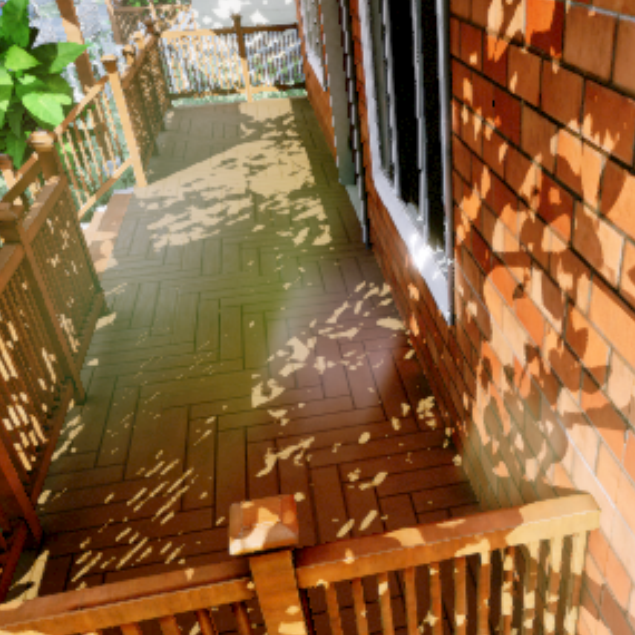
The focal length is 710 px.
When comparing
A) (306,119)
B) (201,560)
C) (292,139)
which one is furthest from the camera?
(306,119)

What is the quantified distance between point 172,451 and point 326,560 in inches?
84.8

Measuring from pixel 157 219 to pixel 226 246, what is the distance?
1.01 meters

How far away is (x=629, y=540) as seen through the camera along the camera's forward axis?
148cm

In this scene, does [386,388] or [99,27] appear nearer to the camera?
[386,388]

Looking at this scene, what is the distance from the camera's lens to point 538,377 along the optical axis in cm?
199

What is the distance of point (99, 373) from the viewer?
4423 mm

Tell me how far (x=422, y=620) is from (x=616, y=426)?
53.9 inches

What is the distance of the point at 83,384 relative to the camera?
14.2ft

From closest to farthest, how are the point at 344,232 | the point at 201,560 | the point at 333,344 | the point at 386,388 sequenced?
1. the point at 201,560
2. the point at 386,388
3. the point at 333,344
4. the point at 344,232

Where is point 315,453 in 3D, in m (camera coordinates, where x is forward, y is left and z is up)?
(3.48, 0.00, -0.68)

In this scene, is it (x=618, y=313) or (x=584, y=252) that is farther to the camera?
(x=584, y=252)

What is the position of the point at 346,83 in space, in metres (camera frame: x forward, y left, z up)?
(6.65, -0.31, 2.02)

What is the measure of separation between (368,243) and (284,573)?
425cm

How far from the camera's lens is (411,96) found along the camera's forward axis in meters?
4.04

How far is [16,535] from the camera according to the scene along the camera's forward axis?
117 inches

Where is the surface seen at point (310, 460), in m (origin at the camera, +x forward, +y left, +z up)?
(3.43, 0.02, -0.70)

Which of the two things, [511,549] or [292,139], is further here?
[292,139]

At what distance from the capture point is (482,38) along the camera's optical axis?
215cm

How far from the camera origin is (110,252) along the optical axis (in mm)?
6223

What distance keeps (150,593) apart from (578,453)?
3.55 ft

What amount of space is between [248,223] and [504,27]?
459 cm

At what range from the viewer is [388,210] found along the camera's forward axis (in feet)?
14.1
